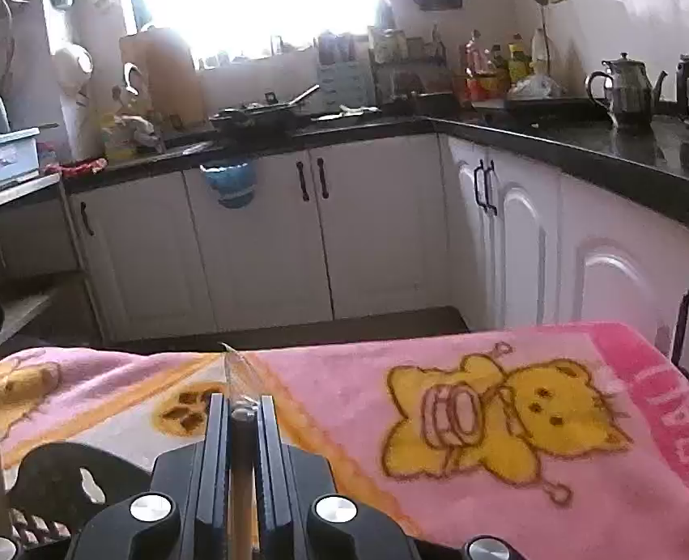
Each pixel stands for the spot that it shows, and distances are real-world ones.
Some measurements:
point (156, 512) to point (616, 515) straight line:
1.0 feet.
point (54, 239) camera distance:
5.0 feet.
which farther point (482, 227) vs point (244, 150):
Point (244, 150).
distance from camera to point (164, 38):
6.0 feet.
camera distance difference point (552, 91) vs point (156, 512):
4.6 feet.
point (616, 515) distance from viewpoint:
0.9 feet.
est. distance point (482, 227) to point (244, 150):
2.5 feet.
